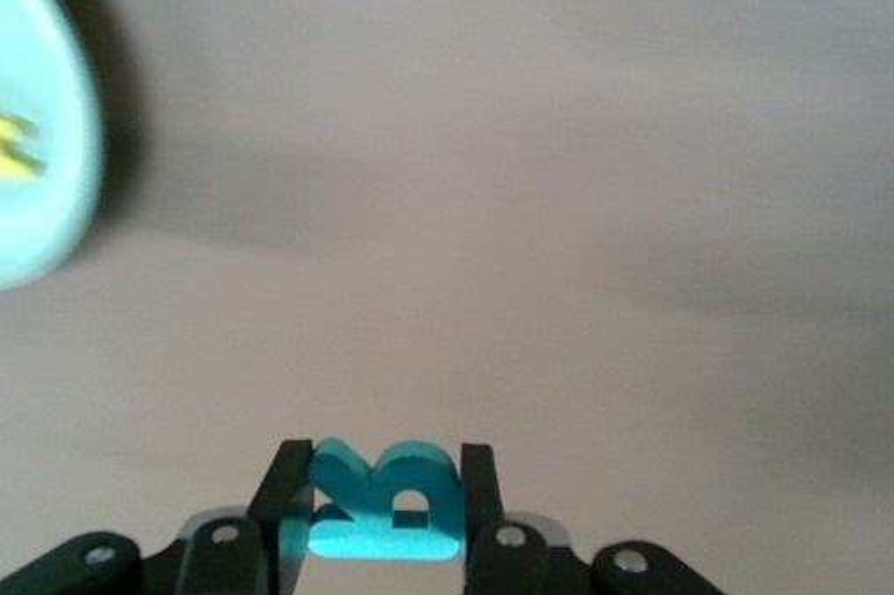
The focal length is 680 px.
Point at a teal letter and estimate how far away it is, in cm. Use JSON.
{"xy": [386, 506], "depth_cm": 14.3}
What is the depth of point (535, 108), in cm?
28.6
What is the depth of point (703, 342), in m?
0.324
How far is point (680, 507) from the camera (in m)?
0.369
